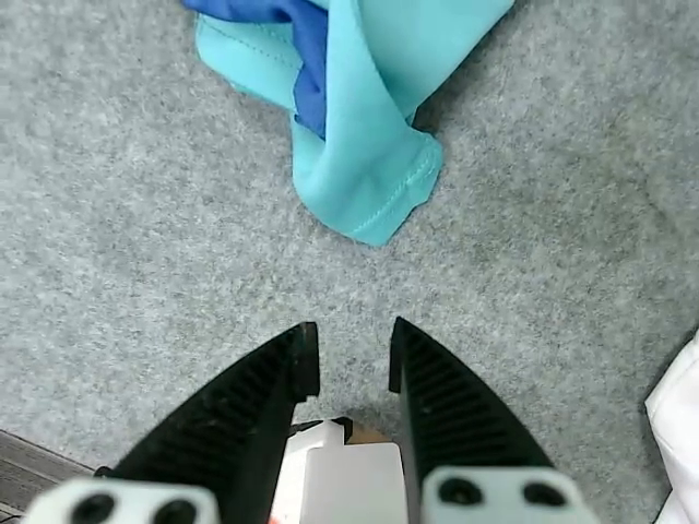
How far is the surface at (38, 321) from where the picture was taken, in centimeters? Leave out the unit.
22.6
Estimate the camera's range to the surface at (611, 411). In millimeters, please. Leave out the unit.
238
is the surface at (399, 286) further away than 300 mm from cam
no
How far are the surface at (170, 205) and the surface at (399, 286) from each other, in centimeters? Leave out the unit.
10.2
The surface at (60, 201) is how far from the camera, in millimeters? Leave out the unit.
205
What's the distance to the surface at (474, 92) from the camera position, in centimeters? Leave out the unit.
18.9
